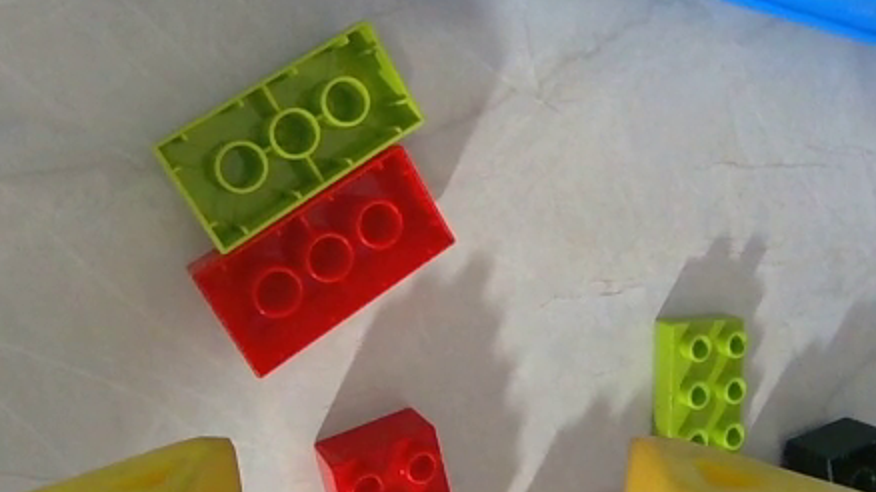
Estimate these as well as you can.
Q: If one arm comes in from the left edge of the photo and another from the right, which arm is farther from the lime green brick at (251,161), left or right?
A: right
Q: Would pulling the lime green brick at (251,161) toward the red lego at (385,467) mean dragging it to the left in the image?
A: no
